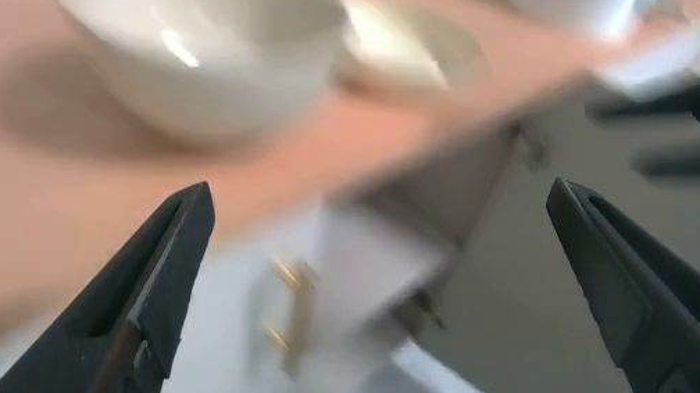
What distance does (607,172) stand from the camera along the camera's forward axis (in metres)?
0.554

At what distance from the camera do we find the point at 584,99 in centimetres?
53.9

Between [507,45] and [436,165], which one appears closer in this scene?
[507,45]

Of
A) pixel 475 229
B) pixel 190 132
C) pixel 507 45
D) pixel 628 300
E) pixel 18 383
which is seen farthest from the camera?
pixel 475 229

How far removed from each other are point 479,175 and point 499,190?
1.48 inches

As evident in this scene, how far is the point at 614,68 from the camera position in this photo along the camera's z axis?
0.498m

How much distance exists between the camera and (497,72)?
0.406m

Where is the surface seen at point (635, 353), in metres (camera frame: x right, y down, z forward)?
(0.058, 0.032, 0.088)

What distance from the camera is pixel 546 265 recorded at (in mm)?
662

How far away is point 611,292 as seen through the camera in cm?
9.7

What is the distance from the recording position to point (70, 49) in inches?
11.78

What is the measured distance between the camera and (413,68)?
369 mm

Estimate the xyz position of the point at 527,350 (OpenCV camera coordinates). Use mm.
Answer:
(303, 264, 754)

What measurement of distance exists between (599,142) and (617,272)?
0.520 meters

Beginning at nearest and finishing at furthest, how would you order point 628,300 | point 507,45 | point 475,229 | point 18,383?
point 18,383 < point 628,300 < point 507,45 < point 475,229

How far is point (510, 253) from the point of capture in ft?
2.280

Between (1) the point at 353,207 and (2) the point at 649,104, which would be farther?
(1) the point at 353,207

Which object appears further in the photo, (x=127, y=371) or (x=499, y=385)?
(x=499, y=385)

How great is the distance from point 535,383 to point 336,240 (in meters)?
0.439

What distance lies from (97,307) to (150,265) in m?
0.013

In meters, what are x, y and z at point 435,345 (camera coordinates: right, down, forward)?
(0.175, 0.303, 0.902)

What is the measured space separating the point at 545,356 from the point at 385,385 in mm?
348

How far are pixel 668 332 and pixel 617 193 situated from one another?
55.1 cm
